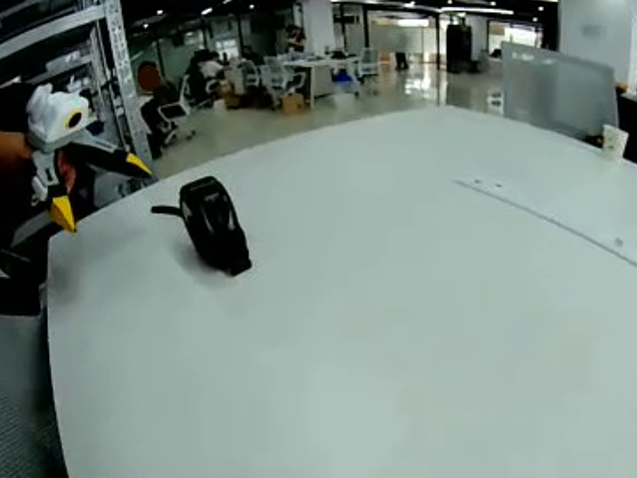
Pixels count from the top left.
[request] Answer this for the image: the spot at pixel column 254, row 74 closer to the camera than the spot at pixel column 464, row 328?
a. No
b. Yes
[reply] a
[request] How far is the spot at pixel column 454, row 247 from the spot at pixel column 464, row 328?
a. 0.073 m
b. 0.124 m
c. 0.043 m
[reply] b
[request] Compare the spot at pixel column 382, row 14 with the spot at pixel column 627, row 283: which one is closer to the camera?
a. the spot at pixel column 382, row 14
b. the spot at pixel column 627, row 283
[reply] b
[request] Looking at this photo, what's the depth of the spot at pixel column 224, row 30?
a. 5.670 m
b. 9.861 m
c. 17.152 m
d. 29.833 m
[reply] a
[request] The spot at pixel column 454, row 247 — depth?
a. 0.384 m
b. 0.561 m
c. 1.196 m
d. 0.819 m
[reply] a
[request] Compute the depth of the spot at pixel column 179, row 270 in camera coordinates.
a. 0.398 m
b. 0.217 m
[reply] a
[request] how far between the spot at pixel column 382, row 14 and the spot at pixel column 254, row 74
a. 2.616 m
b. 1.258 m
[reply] a
